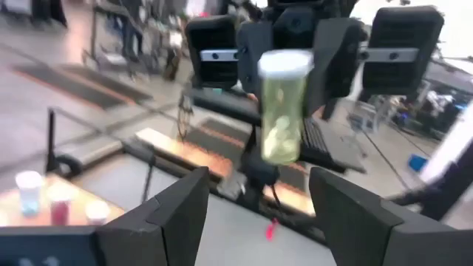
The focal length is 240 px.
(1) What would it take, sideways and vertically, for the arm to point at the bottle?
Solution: Right by 1.4 cm, then up by 2.2 cm.
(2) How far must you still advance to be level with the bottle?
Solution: 3.5 cm.
